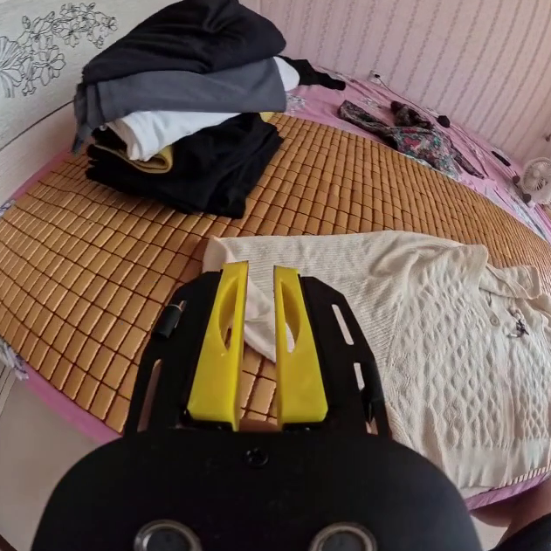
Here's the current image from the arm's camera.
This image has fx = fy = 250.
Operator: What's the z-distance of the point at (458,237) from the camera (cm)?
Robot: Its depth is about 57.9 centimeters.
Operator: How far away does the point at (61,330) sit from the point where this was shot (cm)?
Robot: Its depth is about 29.7 centimeters.
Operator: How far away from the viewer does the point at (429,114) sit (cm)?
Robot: Maybe 133.8 centimeters.
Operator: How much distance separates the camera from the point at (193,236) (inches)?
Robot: Looks like 17.0 inches.
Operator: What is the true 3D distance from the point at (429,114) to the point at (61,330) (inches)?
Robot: Somewhere around 85.9 inches.
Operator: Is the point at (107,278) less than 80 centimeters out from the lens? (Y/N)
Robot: Y
